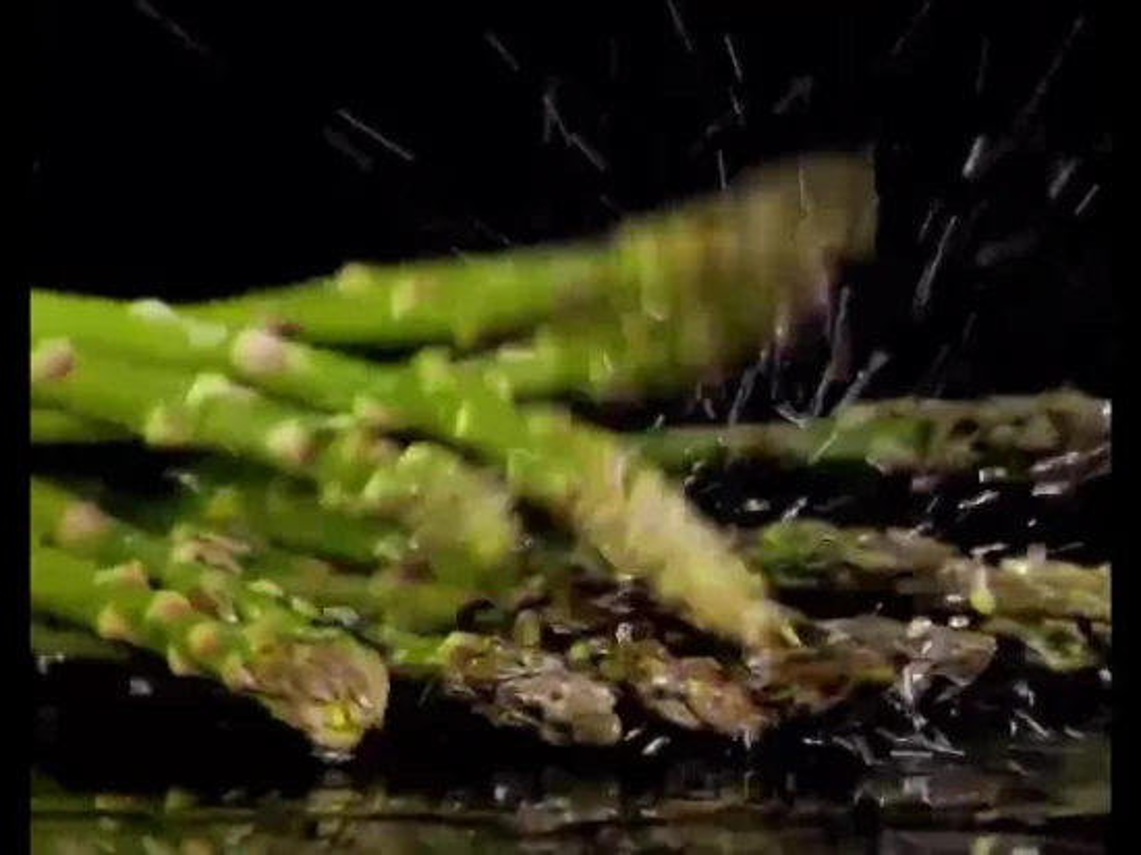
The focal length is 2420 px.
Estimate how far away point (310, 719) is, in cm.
27.4
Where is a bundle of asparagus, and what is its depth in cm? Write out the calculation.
Location: (478, 447)
Endpoints: (38, 480), (1100, 447)
Span in the image = √((1100 - 38)² + (480 - 447)²) = 1063 px
Physical span ≈ 12.0 cm
Distance = focal length · physical span / span in the image = 2420 · 12.0 / 1063 = 27.3 cm
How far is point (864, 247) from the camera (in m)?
0.275
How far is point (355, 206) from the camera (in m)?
0.274
